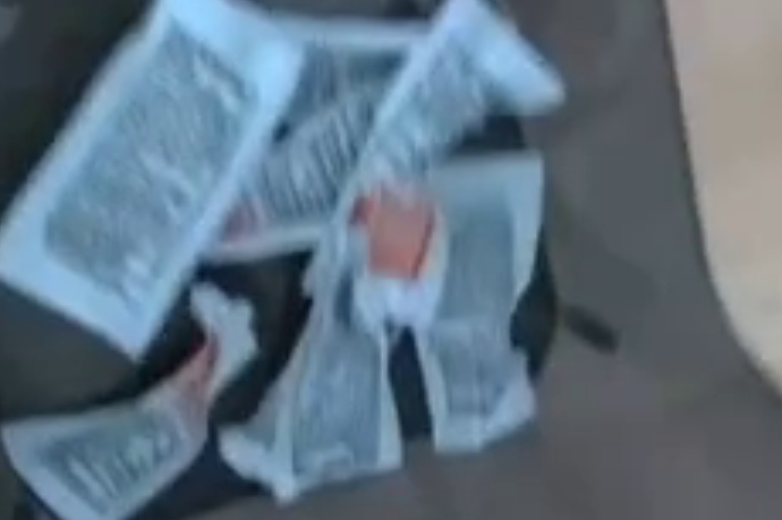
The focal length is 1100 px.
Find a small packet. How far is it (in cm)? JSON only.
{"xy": [321, 436], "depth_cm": 22.4}
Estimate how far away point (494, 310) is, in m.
0.226
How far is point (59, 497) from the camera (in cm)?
22.3
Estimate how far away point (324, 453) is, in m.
0.227
